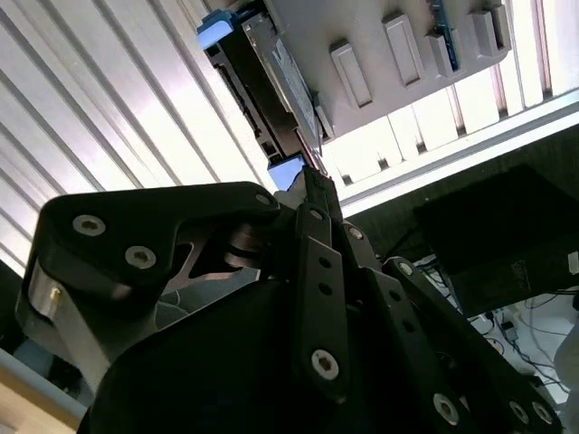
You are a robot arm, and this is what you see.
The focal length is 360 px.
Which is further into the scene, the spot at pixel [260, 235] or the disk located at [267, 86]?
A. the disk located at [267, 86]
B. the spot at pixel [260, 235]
A
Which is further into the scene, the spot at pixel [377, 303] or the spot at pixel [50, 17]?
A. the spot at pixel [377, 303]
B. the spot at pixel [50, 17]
B
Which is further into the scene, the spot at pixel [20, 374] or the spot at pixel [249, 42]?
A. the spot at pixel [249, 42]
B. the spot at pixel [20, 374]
B
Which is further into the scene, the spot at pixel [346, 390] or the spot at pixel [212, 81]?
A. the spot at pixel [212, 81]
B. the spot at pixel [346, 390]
A
